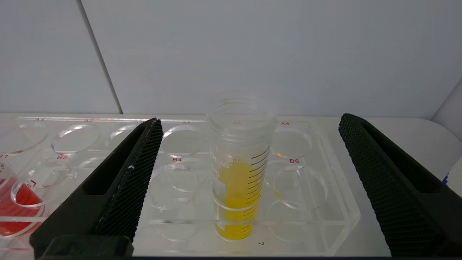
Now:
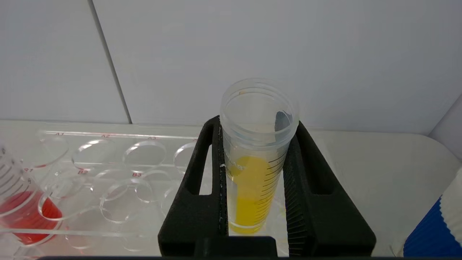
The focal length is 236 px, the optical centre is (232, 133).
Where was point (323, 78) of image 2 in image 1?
[322, 59]
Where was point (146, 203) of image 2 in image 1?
hidden
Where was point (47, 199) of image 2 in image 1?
[23, 186]
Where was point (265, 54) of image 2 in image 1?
[260, 34]
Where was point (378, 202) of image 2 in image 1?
hidden
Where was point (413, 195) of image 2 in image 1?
hidden
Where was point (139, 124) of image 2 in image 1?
[130, 114]
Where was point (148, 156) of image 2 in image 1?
hidden
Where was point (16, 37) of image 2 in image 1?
out of view
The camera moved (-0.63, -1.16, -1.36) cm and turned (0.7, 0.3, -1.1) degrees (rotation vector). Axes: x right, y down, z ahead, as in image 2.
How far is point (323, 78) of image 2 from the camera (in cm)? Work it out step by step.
Match in image 1: (322, 59)
Lens distortion: small
Without the rotation = (322, 59) rotated by (-0.7, -0.3, 1.1) degrees = (322, 64)
Disparity in y = 64 - 78 = -14 px
Pixels from centre = 64 - 133 = -69 px
Depth = (focal length * move down - pixels from centre * move ahead) / disparity = (236 * (-1.16) - (-69) * (-1.36)) / (-14) = (-273.76 - 93.84) / (-14) = -367.6 / (-14) = 26.3 cm
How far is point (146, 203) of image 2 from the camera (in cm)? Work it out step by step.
Match in image 1: hidden, so can't triangulate
Estimated depth ≈ 21.3 cm
